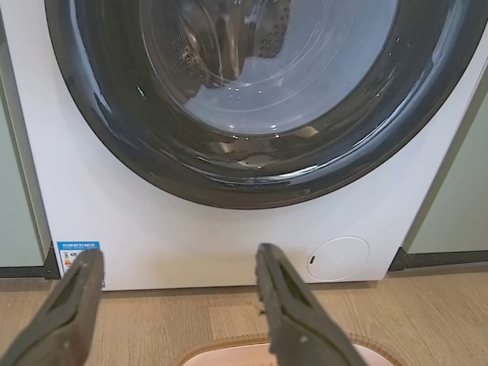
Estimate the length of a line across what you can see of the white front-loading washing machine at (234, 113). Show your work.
True size ≈ 59.8 cm
Edge pixels: (24, 113), (463, 113)
Apparent size = 463 - 24 = 439 px
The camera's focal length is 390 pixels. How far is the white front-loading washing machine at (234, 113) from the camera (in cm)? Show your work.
Depth = focal length × true size / apparent size = 390 × 59.8 / 439 = 53.1 cm
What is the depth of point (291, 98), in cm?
51.3
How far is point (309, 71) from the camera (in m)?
0.498
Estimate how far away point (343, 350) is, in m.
0.069
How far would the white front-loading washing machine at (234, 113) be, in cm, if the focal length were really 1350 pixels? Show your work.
Depth = focal length × true size / apparent size = 1350 × 59.8 / 439 = 183.9 cm
